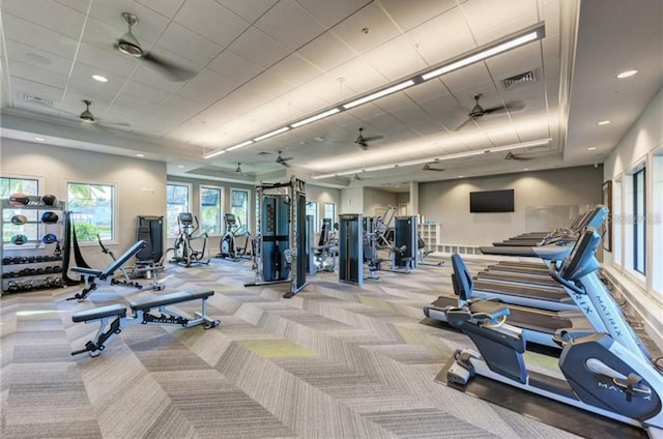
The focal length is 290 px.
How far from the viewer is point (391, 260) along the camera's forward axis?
8727 mm

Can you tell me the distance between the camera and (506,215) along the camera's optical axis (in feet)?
34.6

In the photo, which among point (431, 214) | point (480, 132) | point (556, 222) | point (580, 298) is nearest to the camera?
point (580, 298)

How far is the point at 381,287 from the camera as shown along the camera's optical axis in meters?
5.94

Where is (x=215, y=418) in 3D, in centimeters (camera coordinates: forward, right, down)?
(201, -80, 138)

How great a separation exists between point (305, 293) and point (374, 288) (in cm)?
143

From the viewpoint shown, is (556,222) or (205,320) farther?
(556,222)

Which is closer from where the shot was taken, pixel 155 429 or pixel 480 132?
pixel 155 429

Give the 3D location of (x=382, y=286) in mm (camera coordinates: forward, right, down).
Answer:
(6039, 1065, 1388)

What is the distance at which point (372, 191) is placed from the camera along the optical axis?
1468 cm

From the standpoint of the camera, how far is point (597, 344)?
6.11 feet

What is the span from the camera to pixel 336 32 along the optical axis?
3229 mm

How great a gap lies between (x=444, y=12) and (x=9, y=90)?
21.2 ft

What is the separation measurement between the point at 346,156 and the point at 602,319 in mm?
7942

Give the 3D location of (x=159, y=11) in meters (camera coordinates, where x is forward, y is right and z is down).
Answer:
(2.90, -1.72, -2.08)

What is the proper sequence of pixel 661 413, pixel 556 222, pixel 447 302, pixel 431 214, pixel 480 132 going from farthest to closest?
pixel 431 214, pixel 556 222, pixel 480 132, pixel 447 302, pixel 661 413

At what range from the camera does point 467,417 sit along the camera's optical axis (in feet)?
6.66

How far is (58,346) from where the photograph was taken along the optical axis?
3162mm

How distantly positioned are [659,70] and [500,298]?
3161 millimetres

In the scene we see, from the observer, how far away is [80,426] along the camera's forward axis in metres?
1.96

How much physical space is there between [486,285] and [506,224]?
22.1 ft

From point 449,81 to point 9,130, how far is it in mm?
7929

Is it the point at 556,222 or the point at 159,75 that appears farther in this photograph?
the point at 556,222
